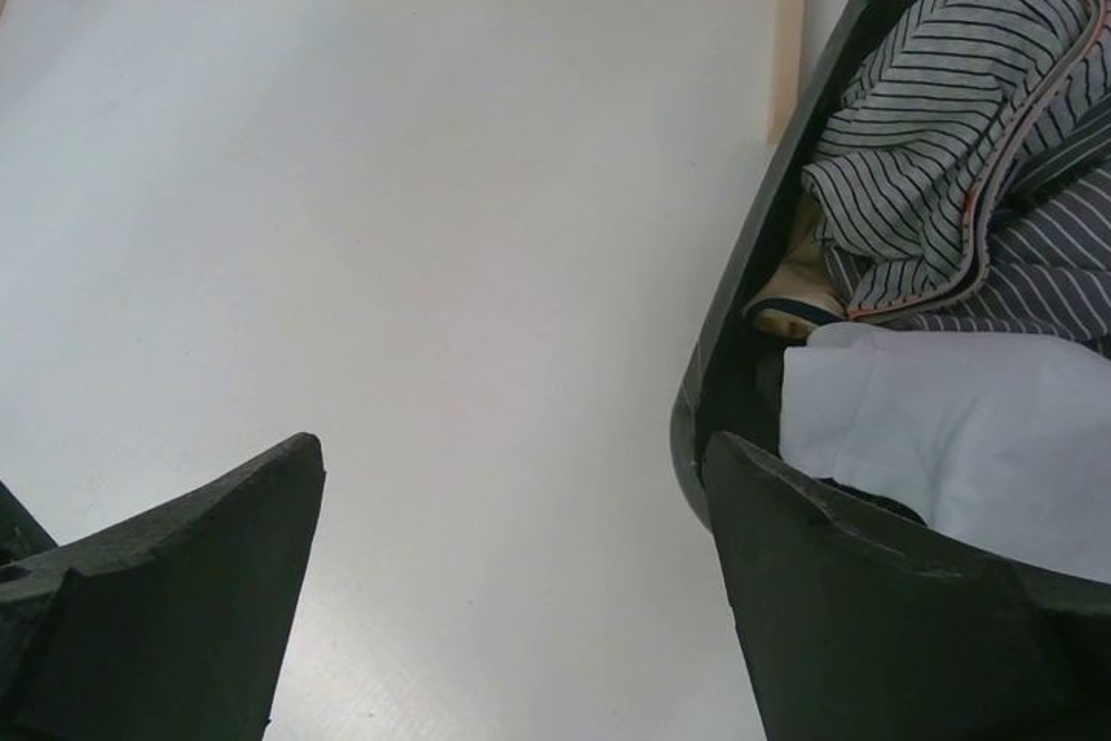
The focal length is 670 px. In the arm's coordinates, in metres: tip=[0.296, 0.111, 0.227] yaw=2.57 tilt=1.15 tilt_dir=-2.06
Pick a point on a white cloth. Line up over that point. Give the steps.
White cloth: pixel (972, 433)
Going straight down, the gripper lands at: (589, 499)
Error right in the image ≈ 0.148 m
Error up in the image ≈ 0.017 m
Image right, in the arm's axes = (cos(yaw), sin(yaw)) = (cos(2.57), sin(2.57)) = (-0.841, 0.541)
Image up, in the arm's axes = (-sin(yaw), cos(yaw)) = (-0.541, -0.841)
Move = error right × image right + error up × image up = 0.148 × (-0.841, 0.541) + 0.017 × (-0.541, -0.841) = (-0.134, 0.066) m
Target = tip + move = (0.296, 0.111) + (-0.134, 0.066) = (0.162, 0.177) m
Distance to move = √((-0.134)² + 0.066²) = 0.149 m
Lined up already (within 0.02 m)? 0.149 ≥ 0.02, so no
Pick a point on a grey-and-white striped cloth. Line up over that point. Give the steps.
Grey-and-white striped cloth: pixel (972, 139)
Going straight down, the gripper lands at: (589, 499)
Error right in the image ≈ 0.173 m
Error up in the image ≈ 0.143 m
Image right, in the arm's axes = (cos(yaw), sin(yaw)) = (cos(2.57), sin(2.57)) = (-0.841, 0.541)
Image up, in the arm's axes = (-sin(yaw), cos(yaw)) = (-0.541, -0.841)
Move = error right × image right + error up × image up = 0.173 × (-0.841, 0.541) + 0.143 × (-0.541, -0.841) = (-0.223, -0.027) m
Target = tip + move = (0.296, 0.111) + (-0.223, -0.027) = (0.073, 0.084) m
Distance to move = √((-0.223)² + (-0.027)²) = 0.225 m
Lined up already (within 0.02 m)? 0.225 ≥ 0.02, so no
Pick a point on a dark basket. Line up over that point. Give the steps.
Dark basket: pixel (733, 294)
Going straight down, the gripper lands at: (589, 499)
Error right in the image ≈ 0.074 m
Error up in the image ≈ 0.090 m
Image right, in the arm's axes = (cos(yaw), sin(yaw)) = (cos(2.57), sin(2.57)) = (-0.841, 0.541)
Image up, in the arm's axes = (-sin(yaw), cos(yaw)) = (-0.541, -0.841)
Move = error right × image right + error up × image up = 0.074 × (-0.841, 0.541) + 0.090 × (-0.541, -0.841) = (-0.111, -0.036) m
Target = tip + move = (0.296, 0.111) + (-0.111, -0.036) = (0.185, 0.075) m
Distance to move = √((-0.111)² + (-0.036)²) = 0.117 m
Lined up already (within 0.02 m)? 0.117 ≥ 0.02, so no
